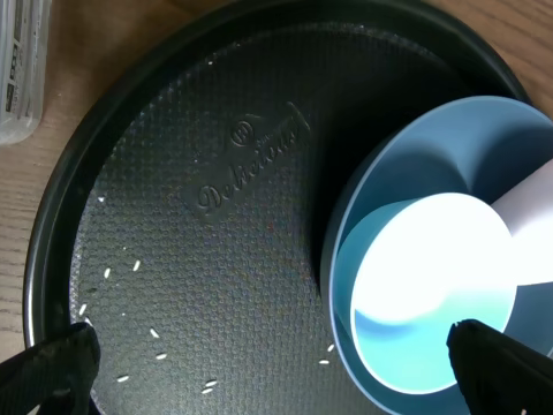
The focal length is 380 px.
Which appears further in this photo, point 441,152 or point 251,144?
point 441,152

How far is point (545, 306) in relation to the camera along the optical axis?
262 millimetres

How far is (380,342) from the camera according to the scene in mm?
238

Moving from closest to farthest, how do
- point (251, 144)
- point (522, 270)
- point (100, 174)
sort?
point (100, 174), point (251, 144), point (522, 270)

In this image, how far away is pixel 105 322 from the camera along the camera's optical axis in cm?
20.3

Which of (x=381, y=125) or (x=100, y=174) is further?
(x=381, y=125)

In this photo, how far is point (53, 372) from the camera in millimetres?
76

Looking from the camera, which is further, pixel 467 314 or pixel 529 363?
pixel 467 314

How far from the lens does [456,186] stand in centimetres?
26.7

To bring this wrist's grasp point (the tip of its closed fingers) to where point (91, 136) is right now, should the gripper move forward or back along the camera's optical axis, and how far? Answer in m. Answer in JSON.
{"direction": "forward", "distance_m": 0.076}

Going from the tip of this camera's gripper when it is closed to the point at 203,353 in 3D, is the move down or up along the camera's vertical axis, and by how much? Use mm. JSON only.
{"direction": "down", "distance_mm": 53}

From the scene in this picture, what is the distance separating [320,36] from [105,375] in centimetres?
22.8

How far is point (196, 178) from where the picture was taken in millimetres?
207

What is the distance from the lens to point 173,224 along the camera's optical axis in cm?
20.7

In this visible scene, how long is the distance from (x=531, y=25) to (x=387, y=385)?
0.898ft

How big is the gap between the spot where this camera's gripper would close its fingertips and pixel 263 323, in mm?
143

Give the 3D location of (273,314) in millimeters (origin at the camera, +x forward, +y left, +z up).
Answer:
(234, 2, -67)

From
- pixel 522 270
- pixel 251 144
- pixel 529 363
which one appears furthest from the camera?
pixel 522 270

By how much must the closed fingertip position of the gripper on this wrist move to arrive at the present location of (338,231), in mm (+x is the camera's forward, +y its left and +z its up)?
(102, -34, 21)

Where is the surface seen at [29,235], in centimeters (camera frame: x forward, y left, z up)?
(18.9, 12.6, -1.4)

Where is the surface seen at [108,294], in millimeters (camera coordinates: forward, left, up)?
(201, 91, -47)

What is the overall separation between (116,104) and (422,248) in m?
0.202

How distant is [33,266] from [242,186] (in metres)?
0.111

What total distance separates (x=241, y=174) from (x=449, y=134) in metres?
0.138

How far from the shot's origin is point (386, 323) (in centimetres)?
25.4

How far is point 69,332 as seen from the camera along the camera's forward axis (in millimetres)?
84

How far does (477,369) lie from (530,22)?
293 mm
